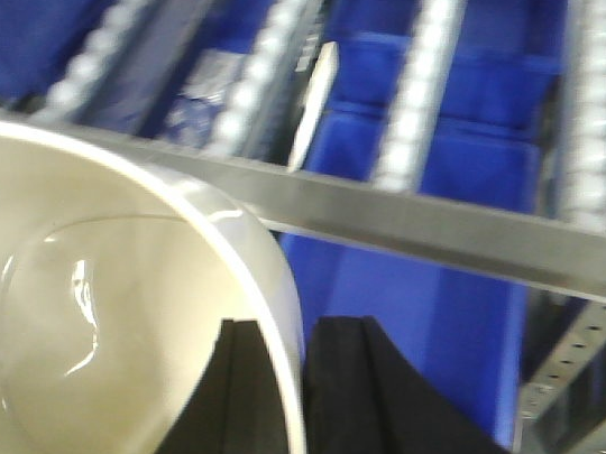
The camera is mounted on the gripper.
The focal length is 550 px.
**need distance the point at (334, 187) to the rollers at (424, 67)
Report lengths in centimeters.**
17.9

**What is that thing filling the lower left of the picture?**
It is a smooth, cream-coloured container with a rounded rim.

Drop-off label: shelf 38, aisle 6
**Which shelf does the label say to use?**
Shelf 38

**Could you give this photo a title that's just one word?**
Gripping

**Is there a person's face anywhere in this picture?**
No, there isn't.

